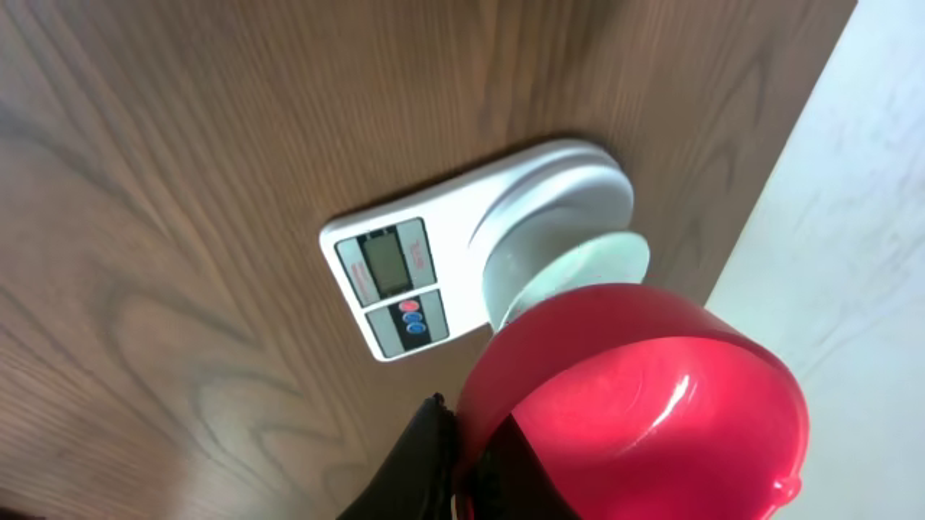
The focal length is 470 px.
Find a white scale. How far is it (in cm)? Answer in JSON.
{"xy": [451, 257], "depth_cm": 31.9}
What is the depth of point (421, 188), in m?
0.295
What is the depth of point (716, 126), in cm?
39.9
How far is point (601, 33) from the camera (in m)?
0.279
